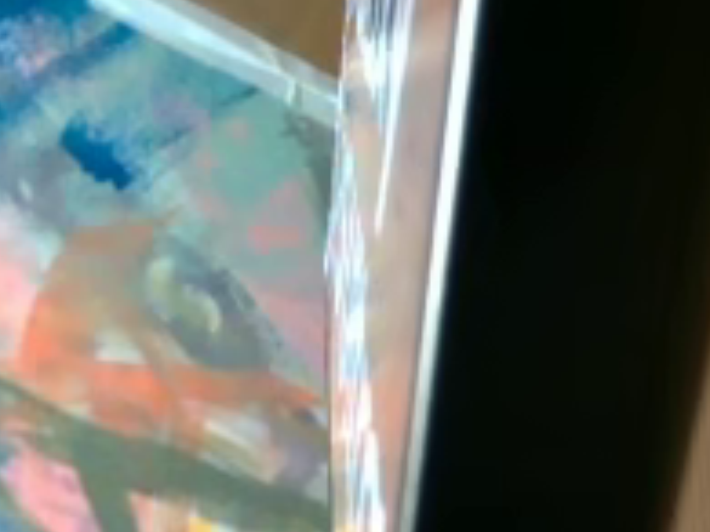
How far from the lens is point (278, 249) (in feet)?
3.024

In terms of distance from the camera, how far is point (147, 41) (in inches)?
32.94

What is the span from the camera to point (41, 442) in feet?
3.634

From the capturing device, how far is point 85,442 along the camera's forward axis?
1098 mm

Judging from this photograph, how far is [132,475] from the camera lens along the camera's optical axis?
1.115 m

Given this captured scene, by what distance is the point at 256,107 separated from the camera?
85.1cm

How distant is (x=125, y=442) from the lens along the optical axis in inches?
42.83

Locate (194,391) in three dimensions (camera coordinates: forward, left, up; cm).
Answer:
(103.3, 13.9, -11.1)

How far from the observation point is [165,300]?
0.975m

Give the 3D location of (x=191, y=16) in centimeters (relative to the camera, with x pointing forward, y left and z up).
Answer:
(80.7, 10.9, 16.6)

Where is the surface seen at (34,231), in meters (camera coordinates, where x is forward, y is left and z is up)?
(0.957, 0.256, 0.026)

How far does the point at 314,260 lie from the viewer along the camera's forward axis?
921mm
